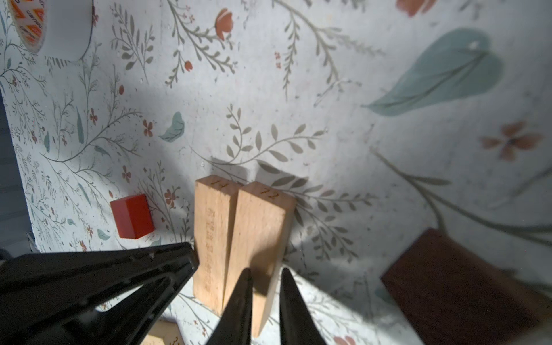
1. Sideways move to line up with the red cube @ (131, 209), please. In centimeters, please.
Left by 10.1 cm
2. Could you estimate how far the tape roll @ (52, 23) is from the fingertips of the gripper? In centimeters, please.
About 21.2 cm
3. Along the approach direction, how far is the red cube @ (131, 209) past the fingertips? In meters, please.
About 0.059 m
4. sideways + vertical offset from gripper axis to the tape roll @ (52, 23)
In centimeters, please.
Left by 14.7 cm and up by 11.2 cm
